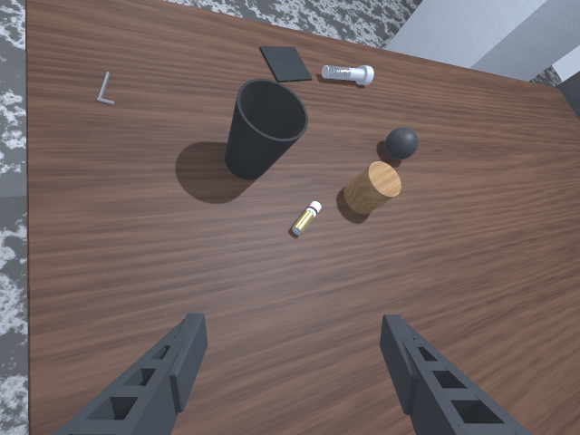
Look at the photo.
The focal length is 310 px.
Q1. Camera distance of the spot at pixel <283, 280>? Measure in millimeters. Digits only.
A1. 345

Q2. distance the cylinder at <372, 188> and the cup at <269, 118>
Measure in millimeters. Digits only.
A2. 152

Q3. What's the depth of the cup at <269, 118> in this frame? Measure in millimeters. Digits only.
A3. 356

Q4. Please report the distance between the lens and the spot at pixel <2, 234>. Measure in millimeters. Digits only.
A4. 884

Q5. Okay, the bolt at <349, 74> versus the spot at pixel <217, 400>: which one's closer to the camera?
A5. spot at pixel <217, 400>

